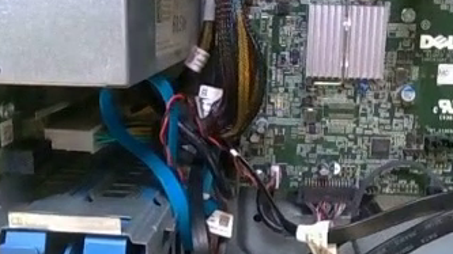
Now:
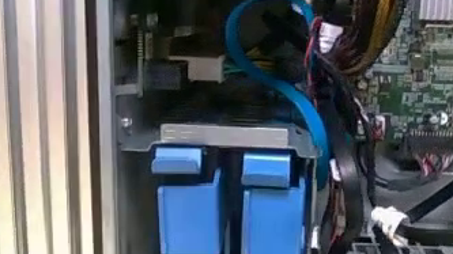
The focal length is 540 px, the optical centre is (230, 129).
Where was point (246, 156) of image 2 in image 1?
[87, 240]
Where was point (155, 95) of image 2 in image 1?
[19, 174]
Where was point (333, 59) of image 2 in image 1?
[208, 125]
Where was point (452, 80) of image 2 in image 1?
[343, 133]
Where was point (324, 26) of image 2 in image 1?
[206, 90]
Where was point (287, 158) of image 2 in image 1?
[123, 242]
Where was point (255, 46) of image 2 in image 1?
[135, 113]
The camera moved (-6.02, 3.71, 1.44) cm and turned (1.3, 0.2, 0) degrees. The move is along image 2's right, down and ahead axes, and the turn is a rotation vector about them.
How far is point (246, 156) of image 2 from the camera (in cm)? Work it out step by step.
Match in image 1: (87, 240)
Lens distortion: small
Without the rotation = (87, 240) rotated by (-1.3, -0.2, 0) degrees = (84, 253)
Shift in x = 84 - 246 = -162 px
Pixels from centre = 84 - 230 = -146 px
Depth = (focal length * move right - pixels from centre * move ahead) / shift = (540 * (-6.02) - (-146) * 1.44) / (-162) = (-3250.8 - (-210.24)) / (-162) = -3040.56 / (-162) = 18.8 cm
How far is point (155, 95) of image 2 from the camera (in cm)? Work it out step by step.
Match in image 1: (19, 174)
Lens distortion: small
Without the rotation = (19, 174) rotated by (-1.3, -0.2, 0) degrees = (16, 186)
Shift in x = 16 - 155 = -139 px
Pixels from centre = 16 - 230 = -214 px
Depth = (focal length * move right - pixels from centre * move ahead) / shift = (540 * (-6.02) - (-214) * 1.44) / (-139) = (-3250.8 - (-308.16)) / (-139) = -2942.64 / (-139) = 21.2 cm
